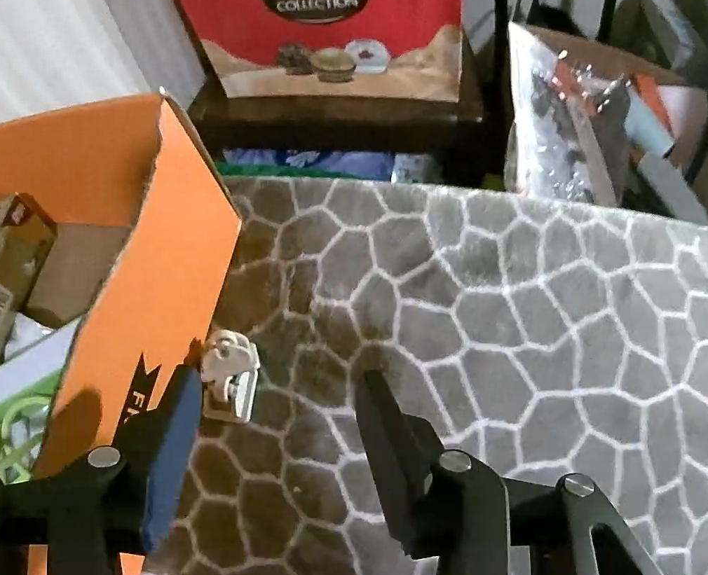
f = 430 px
1. Estimate the distance between the camera and the grey patterned blanket at (533, 305). (in mm)
Write 'none' for anything that's not in the picture.
198
2. how far away is the orange box at (147, 283) from the camera in this shot
(in mm)
Write 'none' for anything that's not in the picture.
142
